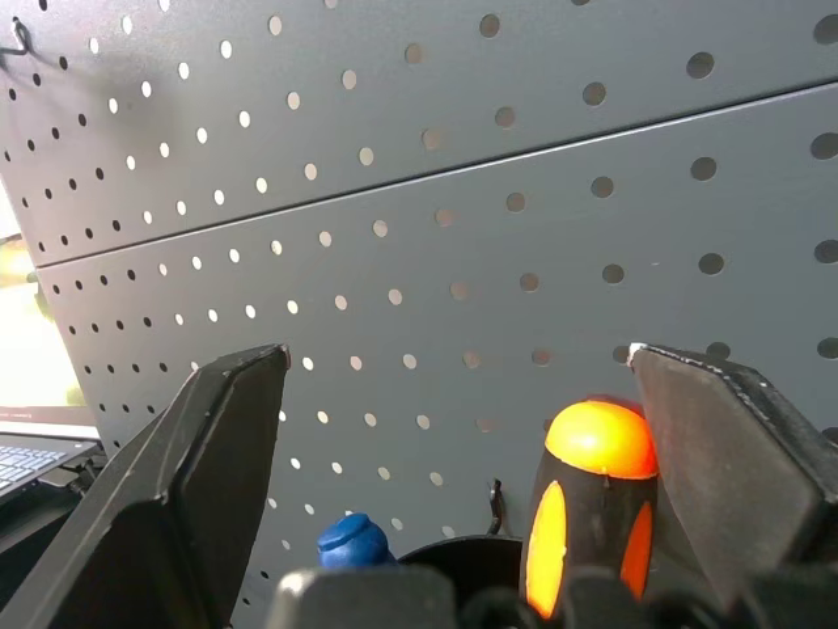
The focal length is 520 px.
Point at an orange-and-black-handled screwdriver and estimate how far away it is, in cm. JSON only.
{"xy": [595, 494], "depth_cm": 12.6}
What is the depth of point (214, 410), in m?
0.073
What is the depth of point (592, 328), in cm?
15.1
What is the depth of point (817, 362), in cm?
12.6
